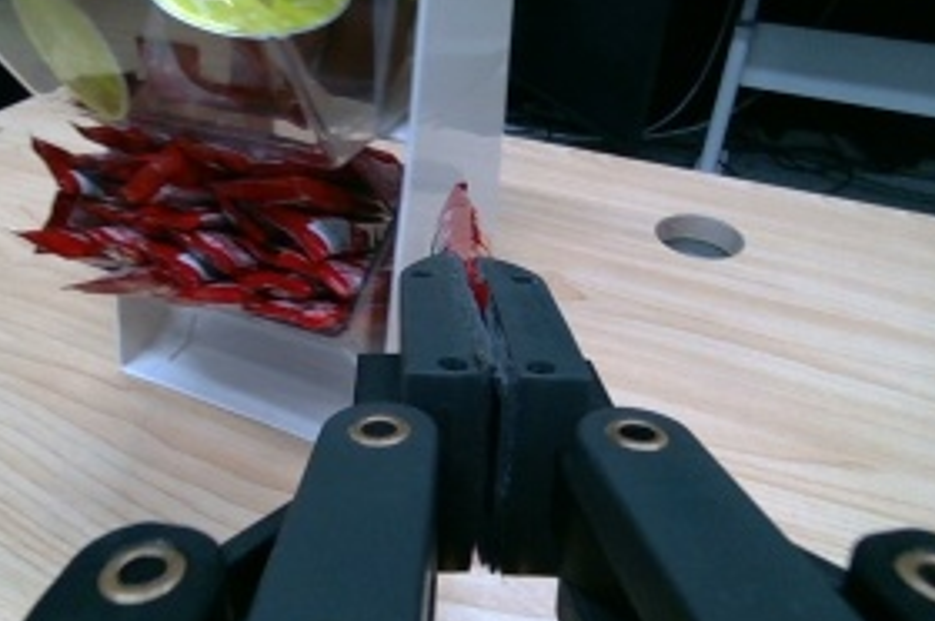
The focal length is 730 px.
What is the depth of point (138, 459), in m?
0.295
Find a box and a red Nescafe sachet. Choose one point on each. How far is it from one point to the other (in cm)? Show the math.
Box: pixel (385, 75), depth ≈ 22.9 cm
Red Nescafe sachet: pixel (212, 222), depth ≈ 24.6 cm
Difference across the image ≈ 7.4 cm
Depth difference = 24.6 - 22.9 = 1.7 cm
Total distance = sqrt(difference across the image^2 + depth difference^2) = sqrt(7.4^2 + 1.7^2) = 7.6 cm
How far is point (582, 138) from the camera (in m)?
1.800
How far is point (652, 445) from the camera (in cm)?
7.2
